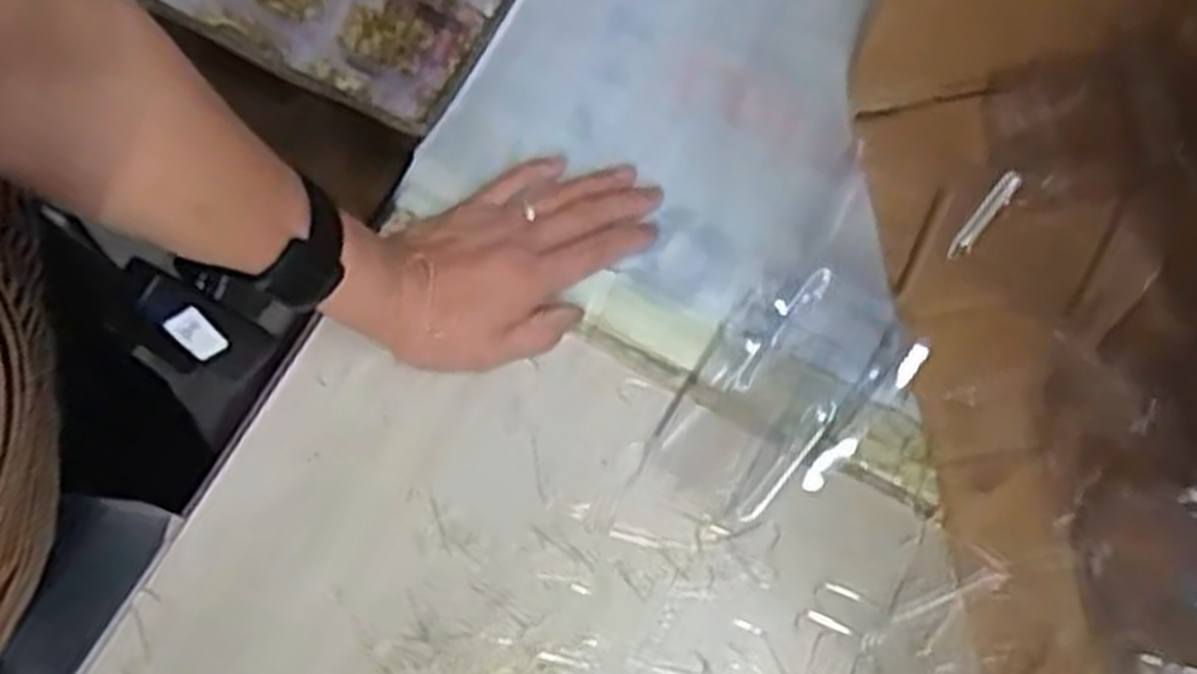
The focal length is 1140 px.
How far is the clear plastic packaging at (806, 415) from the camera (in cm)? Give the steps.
Opposite edges: (641, 463), (928, 463)
Physical size ~ 14.6 cm
Size in the image = 928 - 641 = 287 px
Depth = focal length * physical size / size in the image = 1140 * 14.6 / 287 = 58.0 cm
